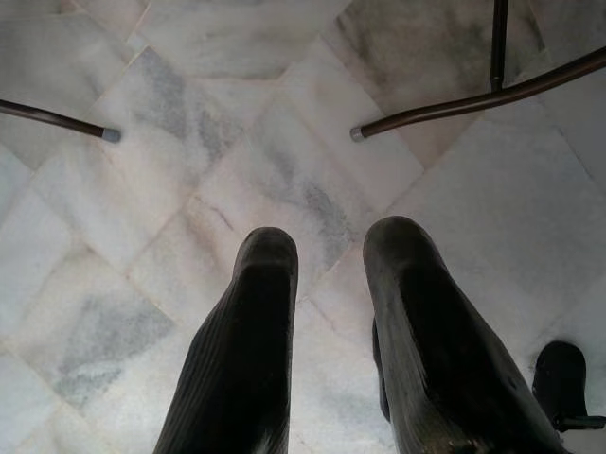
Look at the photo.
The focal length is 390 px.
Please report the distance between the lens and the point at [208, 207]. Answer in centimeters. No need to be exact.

72 cm.

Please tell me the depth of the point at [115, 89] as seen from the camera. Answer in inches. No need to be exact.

30 in or so.

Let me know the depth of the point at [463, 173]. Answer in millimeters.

678 mm, roughly.

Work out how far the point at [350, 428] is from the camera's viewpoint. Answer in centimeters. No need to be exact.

About 67 cm from the camera.

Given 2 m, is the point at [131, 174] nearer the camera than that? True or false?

true

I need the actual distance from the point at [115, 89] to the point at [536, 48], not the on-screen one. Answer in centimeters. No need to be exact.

I'd say 80 cm.

